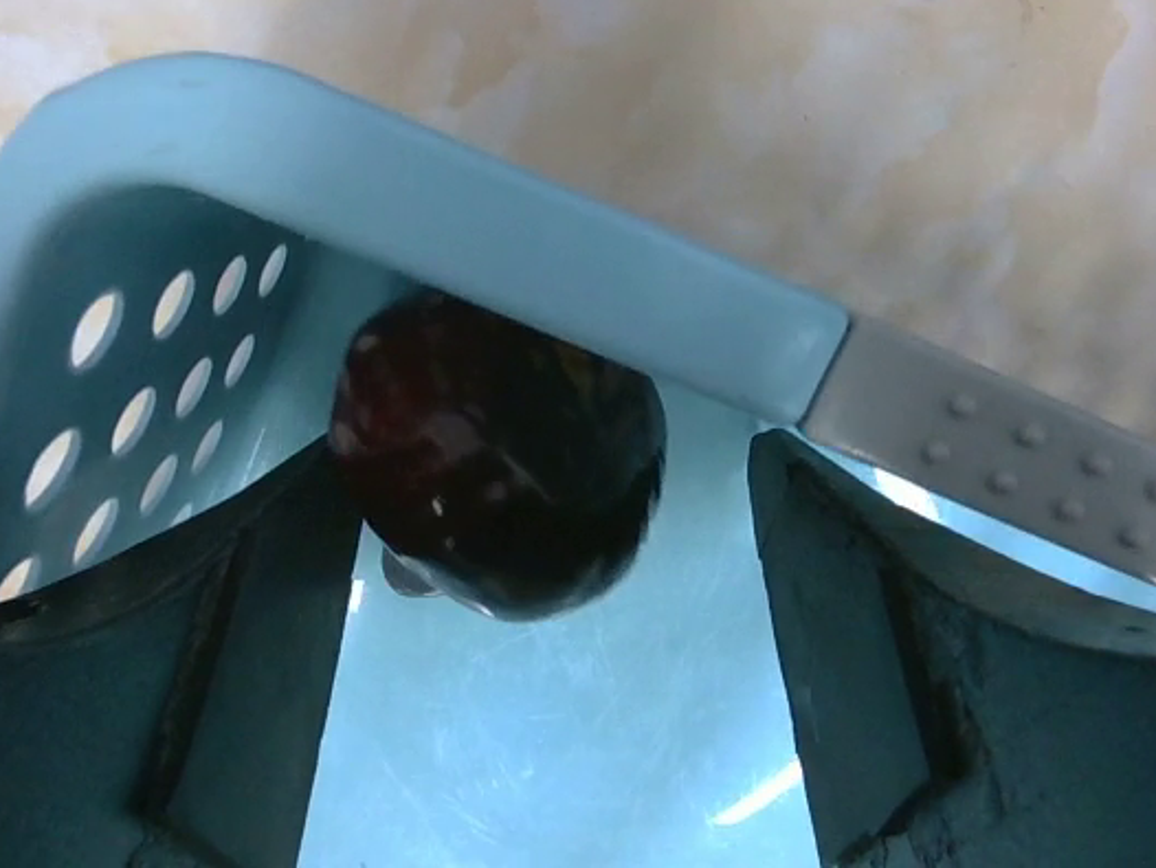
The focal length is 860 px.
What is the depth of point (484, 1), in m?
0.140
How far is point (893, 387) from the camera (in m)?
0.069
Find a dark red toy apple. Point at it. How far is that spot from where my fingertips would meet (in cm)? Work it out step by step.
Where the fingertips would meet: at (559, 452), depth ≈ 14.9 cm
Dark red toy apple: at (495, 449), depth ≈ 11.2 cm
Ahead = object depth - fingertip depth = 11.2 - 14.9 = -3.7 cm
Right of the fingertips ≈ -0.9 cm
Down from the fingertips ≈ -0.5 cm
Straight-line distance = √(ahead² + right² + down²) = √((-3.7)² + (-0.9)² + (-0.5)²) = 3.8 cm
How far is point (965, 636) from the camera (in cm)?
7.0
